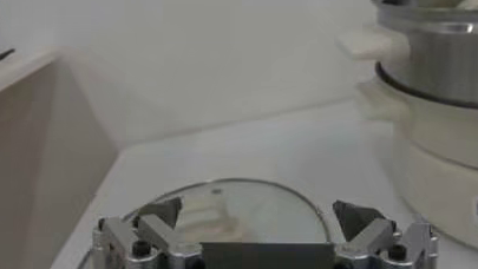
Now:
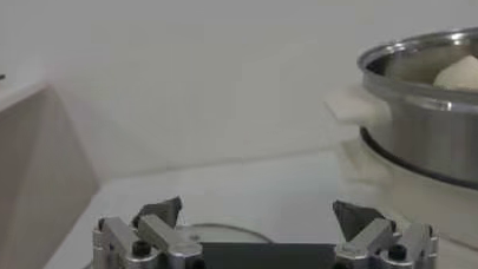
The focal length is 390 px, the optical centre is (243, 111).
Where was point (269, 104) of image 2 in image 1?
[280, 59]
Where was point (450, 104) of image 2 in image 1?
[469, 26]
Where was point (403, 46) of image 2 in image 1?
out of view
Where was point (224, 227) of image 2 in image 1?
[244, 180]
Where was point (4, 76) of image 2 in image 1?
[13, 49]
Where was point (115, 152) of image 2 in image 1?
[130, 119]
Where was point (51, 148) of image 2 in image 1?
[67, 119]
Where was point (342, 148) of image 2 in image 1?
[359, 88]
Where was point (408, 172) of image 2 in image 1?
[429, 103]
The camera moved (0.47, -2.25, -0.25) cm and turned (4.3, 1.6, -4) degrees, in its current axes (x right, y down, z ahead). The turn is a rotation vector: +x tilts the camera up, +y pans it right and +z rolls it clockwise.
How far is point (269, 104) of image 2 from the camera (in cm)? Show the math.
Match in image 1: (280, 59)
Lens distortion: small
Corrected for the turn = (280, 59) rotated by (-4.3, -1.6, 4) degrees = (271, 91)
Disparity in y = 91 - 104 = -13 px
Pixels from centre = 91 - 111 = -20 px
Depth = (focal length * move down - pixels from centre * move ahead) / disparity = (390 * (-2.25) - (-20) * (-0.25)) / (-13) = (-877.5 - 5) / (-13) = -882.5 / (-13) = 67.9 cm
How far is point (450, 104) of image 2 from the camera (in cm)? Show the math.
Match in image 1: (469, 26)
Lens distortion: small
Corrected for the turn = (469, 26) rotated by (-4.3, -1.6, 4) degrees = (456, 72)
Disparity in y = 72 - 104 = -32 px
Pixels from centre = 72 - 111 = -39 px
Depth = (focal length * move down - pixels from centre * move ahead) / disparity = (390 * (-2.25) - (-39) * (-0.25)) / (-32) = (-877.5 - 9.75) / (-32) = -887.25 / (-32) = 27.7 cm
